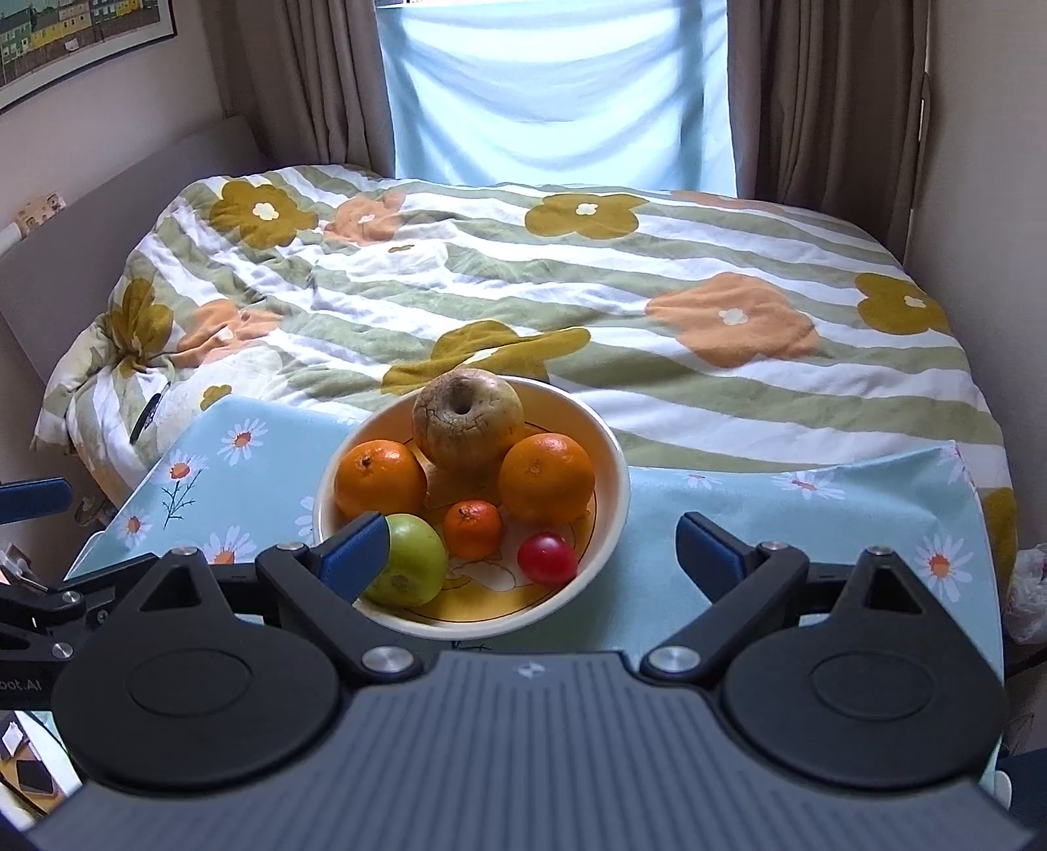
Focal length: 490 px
A gripper closing on the brown wrinkly fruit at pixel [468, 418] needs an opening of about 2.7 in.
Seen from the camera, the small tangerine at pixel [472, 528] lies at a depth of 10.7 in.
Comparing how far the bowl at pixel [612, 451] and the green apple at pixel [408, 559] are from the camera, the farther is the bowl.
The range from the camera to the red fruit at pixel [546, 558] is 10.2 in.
From where the picture was taken, the brown wrinkly fruit at pixel [468, 418] is about 11.7 in away.
